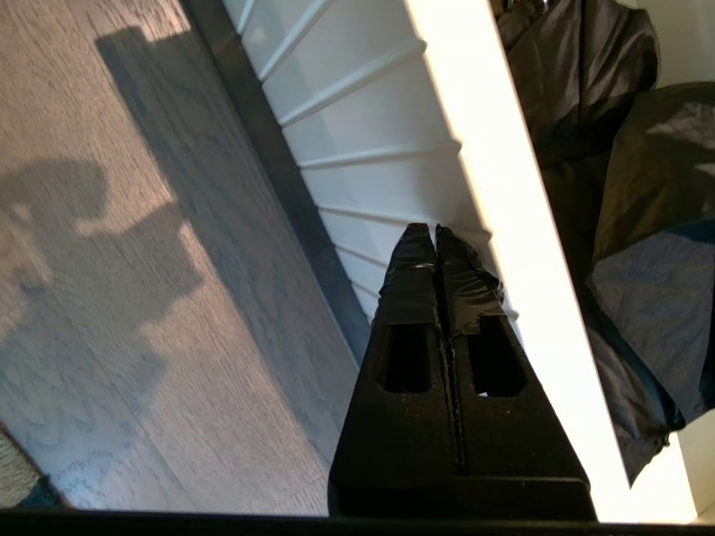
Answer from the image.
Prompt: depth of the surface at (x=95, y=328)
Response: 46.2cm

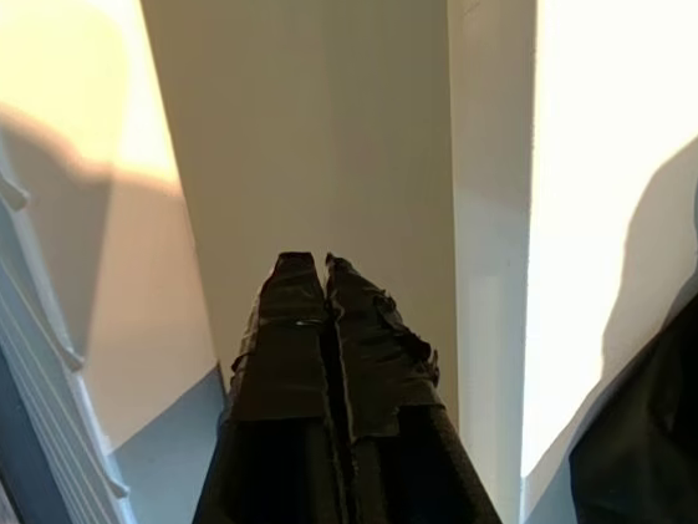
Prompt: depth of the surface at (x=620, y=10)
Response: 11.2cm

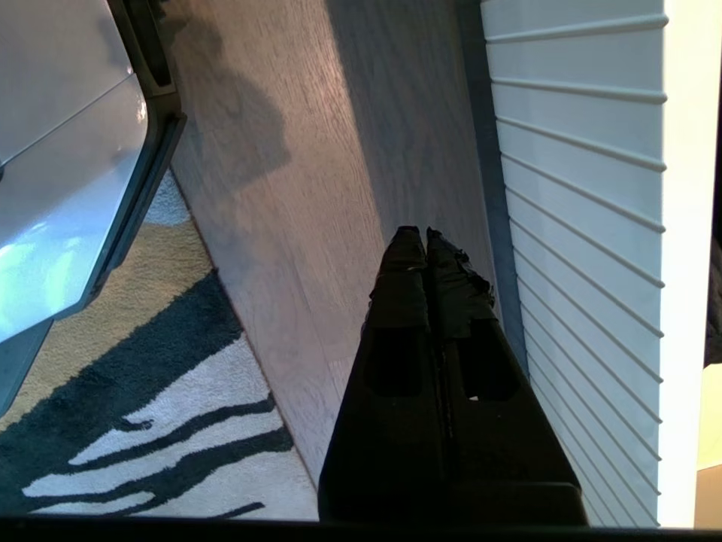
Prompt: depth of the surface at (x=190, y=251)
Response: 56.0cm

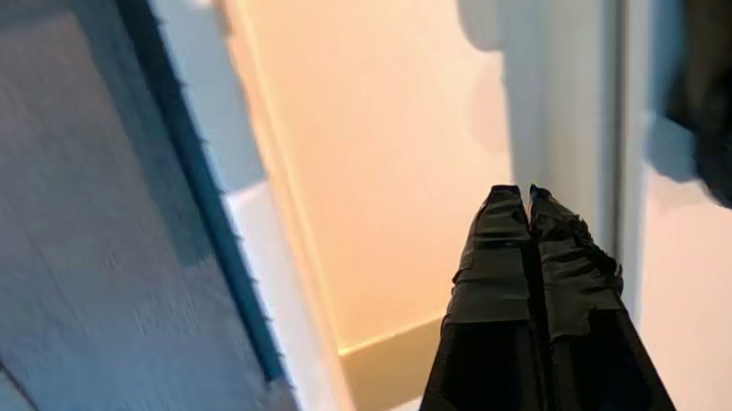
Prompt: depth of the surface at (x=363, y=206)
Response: 41.9cm

